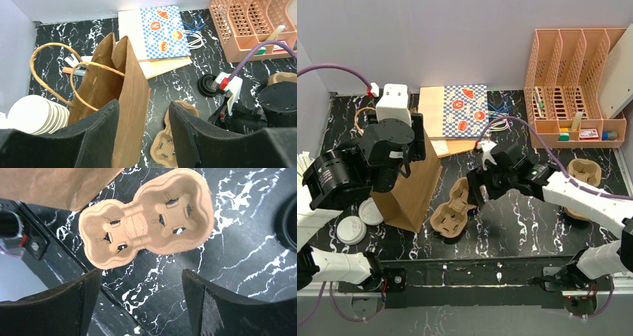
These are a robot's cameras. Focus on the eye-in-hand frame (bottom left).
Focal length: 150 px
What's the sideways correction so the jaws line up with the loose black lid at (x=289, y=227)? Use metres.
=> Right: 0.178 m.
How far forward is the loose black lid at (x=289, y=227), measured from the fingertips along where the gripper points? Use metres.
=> ~0.056 m.
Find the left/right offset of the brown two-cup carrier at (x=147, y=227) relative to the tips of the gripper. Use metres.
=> Right: 0.007 m.
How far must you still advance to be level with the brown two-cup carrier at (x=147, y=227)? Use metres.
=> ~0.087 m.
